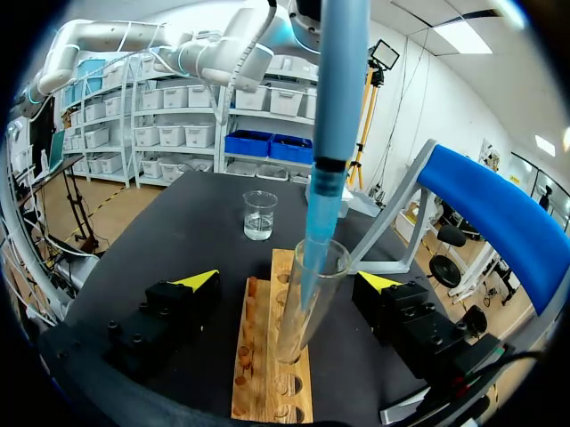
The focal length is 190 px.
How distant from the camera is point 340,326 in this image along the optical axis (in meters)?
0.231

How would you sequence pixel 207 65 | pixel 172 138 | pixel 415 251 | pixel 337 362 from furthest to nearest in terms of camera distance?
1. pixel 172 138
2. pixel 415 251
3. pixel 207 65
4. pixel 337 362

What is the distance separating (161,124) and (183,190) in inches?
85.49

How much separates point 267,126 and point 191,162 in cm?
98.2

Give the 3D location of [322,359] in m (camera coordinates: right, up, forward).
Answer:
(0.044, -0.198, 0.182)

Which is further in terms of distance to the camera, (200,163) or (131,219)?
(200,163)

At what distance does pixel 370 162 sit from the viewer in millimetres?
2306

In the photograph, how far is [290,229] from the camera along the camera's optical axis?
1.401 ft

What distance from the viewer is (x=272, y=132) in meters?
2.111

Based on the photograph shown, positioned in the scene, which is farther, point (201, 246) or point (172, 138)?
point (172, 138)

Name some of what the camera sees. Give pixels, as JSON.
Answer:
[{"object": "clear test tube", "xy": [303, 311]}]

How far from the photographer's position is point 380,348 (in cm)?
19.4

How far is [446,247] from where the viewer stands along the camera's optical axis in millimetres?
1828

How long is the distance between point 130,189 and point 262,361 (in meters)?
2.599

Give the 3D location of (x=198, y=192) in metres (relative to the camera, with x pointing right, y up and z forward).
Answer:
(-0.262, 0.045, 0.497)

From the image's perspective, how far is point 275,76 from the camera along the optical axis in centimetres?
152.8

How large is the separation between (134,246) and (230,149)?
151.7cm

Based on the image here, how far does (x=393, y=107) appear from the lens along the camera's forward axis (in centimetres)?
192.0
